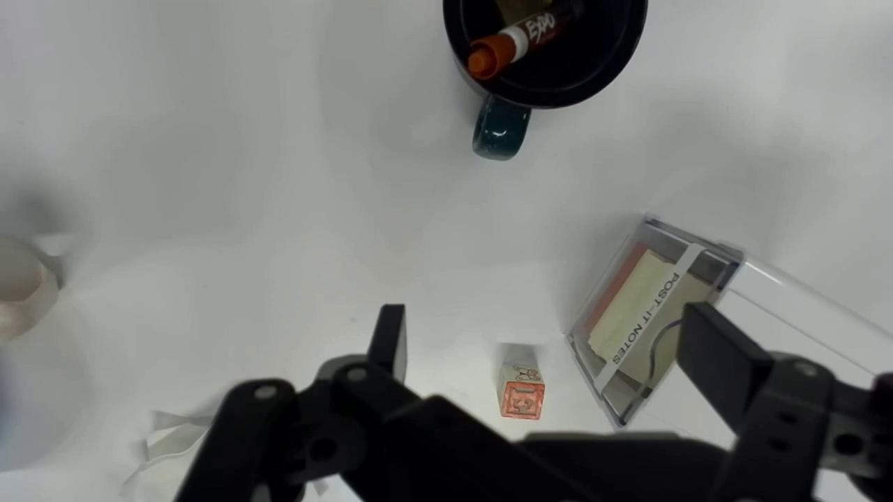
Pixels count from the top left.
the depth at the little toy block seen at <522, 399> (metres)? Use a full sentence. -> From where the picture was taken, the little toy block seen at <522, 399> is about 0.385m away.
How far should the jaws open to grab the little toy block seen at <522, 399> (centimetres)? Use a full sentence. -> Edge to edge, the little toy block seen at <522, 399> spans 3.4cm.
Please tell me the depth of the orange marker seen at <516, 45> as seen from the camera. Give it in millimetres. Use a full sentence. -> The estimated depth of the orange marker seen at <516, 45> from the camera is 266mm.
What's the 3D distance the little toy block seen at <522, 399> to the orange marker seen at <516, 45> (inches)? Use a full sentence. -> The direct distance between the little toy block seen at <522, 399> and the orange marker seen at <516, 45> works out to 9.8in.
